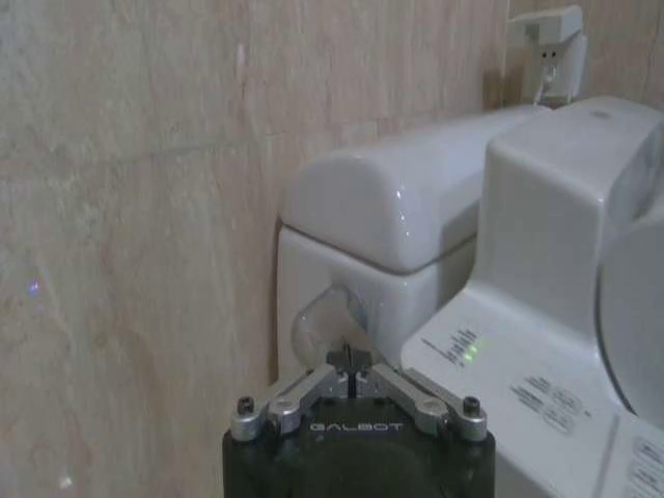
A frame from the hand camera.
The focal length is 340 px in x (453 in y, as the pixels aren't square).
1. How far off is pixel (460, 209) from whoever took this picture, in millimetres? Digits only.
274
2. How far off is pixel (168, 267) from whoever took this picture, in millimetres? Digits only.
280
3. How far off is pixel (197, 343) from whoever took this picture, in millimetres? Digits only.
305
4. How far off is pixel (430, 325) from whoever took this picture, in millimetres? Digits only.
202
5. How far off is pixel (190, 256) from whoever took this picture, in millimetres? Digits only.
292
